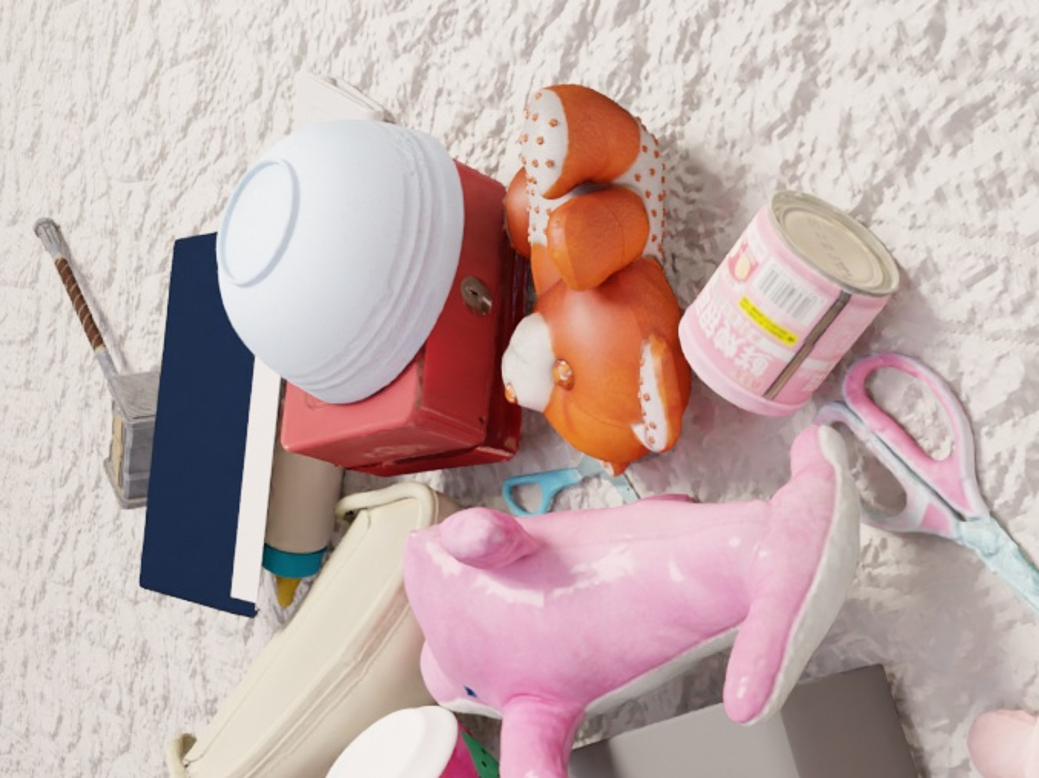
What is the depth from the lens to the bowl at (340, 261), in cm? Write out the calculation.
Opposite edges: (341, 119), (341, 404)
Real size across the line of sight: about 14.6 cm
Size in the image = 404 - 119 = 285 px
Focal length: about 1410 px
Depth = focal length * real size / size in the image = 1410 * 14.6 / 285 = 72.2 cm
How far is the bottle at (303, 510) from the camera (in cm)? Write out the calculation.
Opposite edges: (281, 409), (286, 609)
Real size across the line of sight: about 13.2 cm
Size in the image = sqrt((286 - 281)^2 + (609 - 409)^2) = 200 px
Depth = focal length * real size / size in the image = 1410 * 13.2 / 200 = 93.1 cm
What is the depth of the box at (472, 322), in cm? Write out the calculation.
Opposite edges: (499, 182), (294, 453)
Real size across the line of sight: about 18.9 cm
Size in the image = sqrt((499 - 294)^2 + (453 - 182)^2) = 340 px
Depth = focal length * real size / size in the image = 1410 * 18.9 / 340 = 78.4 cm
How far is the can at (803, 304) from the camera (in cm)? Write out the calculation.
Opposite edges: (852, 218), (719, 395)
Real size across the line of sight: about 9.6 cm
Size in the image = sqrt((852 - 719)^2 + (395 - 218)^2) = 221 px
Depth = focal length * real size / size in the image = 1410 * 9.6 / 221 = 61.2 cm
